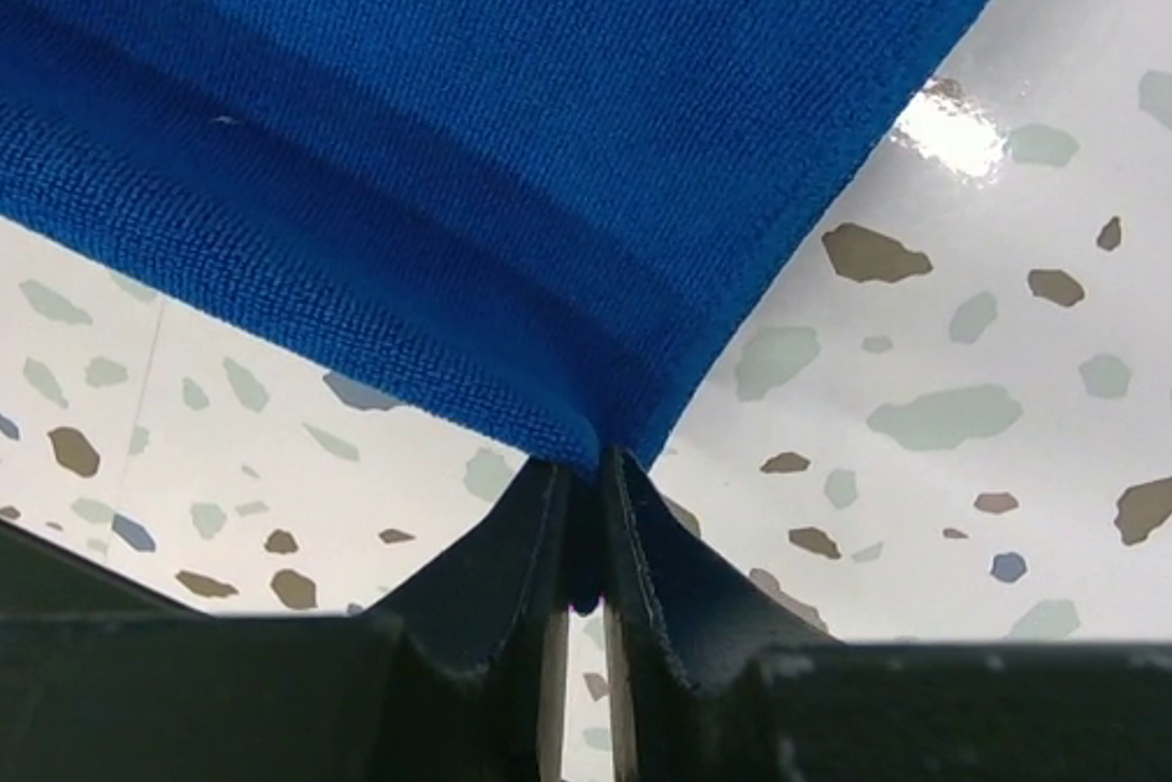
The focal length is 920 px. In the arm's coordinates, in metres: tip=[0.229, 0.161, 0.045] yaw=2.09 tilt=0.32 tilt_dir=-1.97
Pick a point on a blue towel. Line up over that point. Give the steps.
Blue towel: pixel (469, 89)
Spot straight below the gripper: (596, 431)
Error right in the image ≈ -0.025 m
Error up in the image ≈ 0.050 m
Image right, in the arm's axes = (cos(yaw), sin(yaw)) = (cos(2.09), sin(2.09)) = (-0.496, 0.868)
Image up, in the arm's axes = (-sin(yaw), cos(yaw)) = (-0.868, -0.496)
Move = error right * image right + error up * image up = -0.025 * (-0.496, 0.868) + 0.050 * (-0.868, -0.496) = (-0.031, -0.046) m
Target = tip + move = (0.229, 0.161) + (-0.031, -0.046) = (0.198, 0.115) m
Length of the move = sqrt((-0.031)^2 + (-0.046)^2) = 0.055 m
Lined up to begin with (within 0.02 m)? 0.055 >= 0.02, so no
